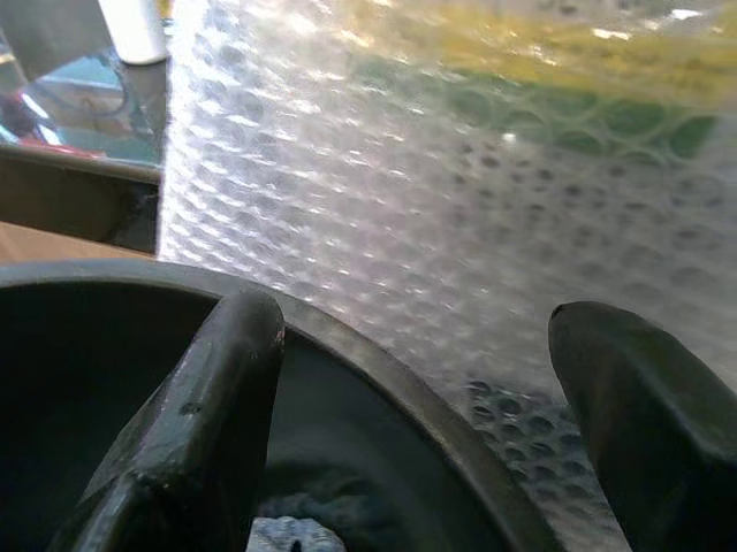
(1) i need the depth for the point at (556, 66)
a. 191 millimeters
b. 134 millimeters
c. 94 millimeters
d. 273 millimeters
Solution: c. 94 millimeters
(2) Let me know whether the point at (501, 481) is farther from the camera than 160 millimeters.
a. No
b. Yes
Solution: a. No
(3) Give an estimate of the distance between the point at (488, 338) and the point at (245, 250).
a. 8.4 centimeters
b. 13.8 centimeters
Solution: a. 8.4 centimeters
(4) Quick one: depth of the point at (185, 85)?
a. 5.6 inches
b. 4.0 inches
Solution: a. 5.6 inches
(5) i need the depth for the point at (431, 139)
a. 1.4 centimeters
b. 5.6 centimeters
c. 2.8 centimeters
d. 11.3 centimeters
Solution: d. 11.3 centimeters
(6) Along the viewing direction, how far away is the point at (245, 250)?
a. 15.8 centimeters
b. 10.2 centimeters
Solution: a. 15.8 centimeters
